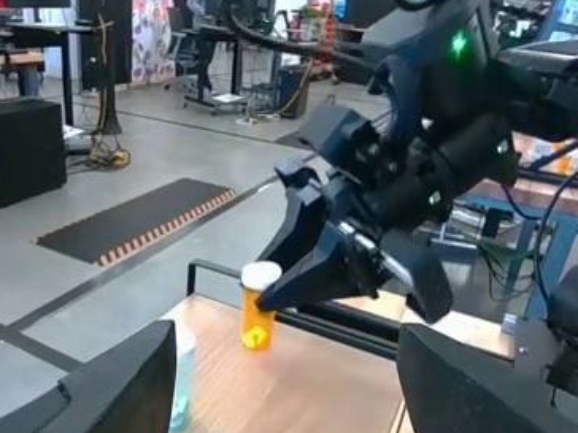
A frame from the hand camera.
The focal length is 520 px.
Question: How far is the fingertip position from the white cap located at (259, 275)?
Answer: 255 millimeters

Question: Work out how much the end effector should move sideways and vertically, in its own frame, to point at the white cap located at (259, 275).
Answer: 5 millimeters to the left, 80 millimeters down

